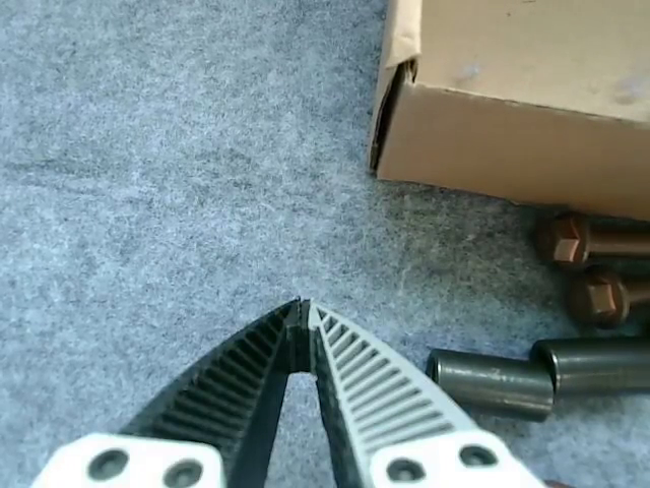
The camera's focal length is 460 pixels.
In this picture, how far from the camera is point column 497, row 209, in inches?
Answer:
Roughly 6.2 in from the viewpoint.
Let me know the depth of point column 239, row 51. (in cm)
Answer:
Maybe 17.3 cm.
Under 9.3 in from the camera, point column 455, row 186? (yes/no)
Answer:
Yes
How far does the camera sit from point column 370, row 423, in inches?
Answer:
I'd estimate 3.3 in.
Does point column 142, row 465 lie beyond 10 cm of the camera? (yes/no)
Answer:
No
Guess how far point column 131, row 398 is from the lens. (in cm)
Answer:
Roughly 14.4 cm from the viewpoint.
